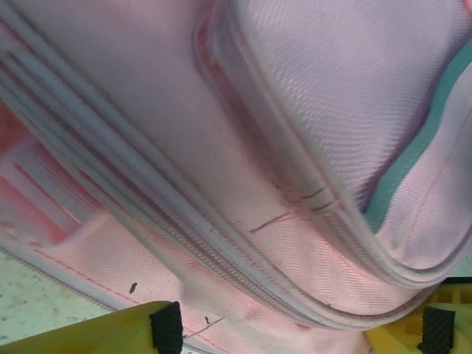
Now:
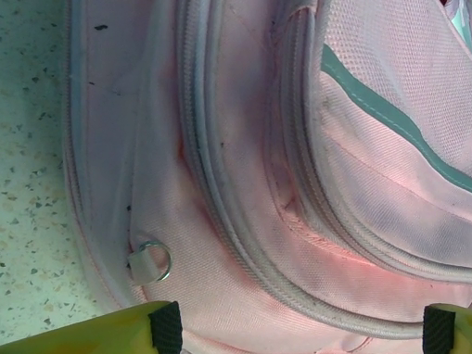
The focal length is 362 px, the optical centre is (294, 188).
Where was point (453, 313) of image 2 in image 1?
on the gripper
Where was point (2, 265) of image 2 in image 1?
out of view
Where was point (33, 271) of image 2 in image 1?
out of view
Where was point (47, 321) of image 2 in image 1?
out of view
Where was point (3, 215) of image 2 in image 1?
out of view
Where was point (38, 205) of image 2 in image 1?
out of view
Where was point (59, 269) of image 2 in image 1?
out of view
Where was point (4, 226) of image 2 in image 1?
out of view
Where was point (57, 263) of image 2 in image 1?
out of view
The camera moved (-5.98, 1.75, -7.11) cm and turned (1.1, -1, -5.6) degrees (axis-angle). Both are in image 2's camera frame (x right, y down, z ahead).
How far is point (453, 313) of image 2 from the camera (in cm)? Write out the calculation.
Match in image 1: it moves with the camera, so can't triangulate
Depth by eye ≈ 8.0 cm
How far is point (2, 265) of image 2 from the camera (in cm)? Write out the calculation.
Match in image 1: out of view, so can't triangulate
Depth by eye ≈ 16.6 cm
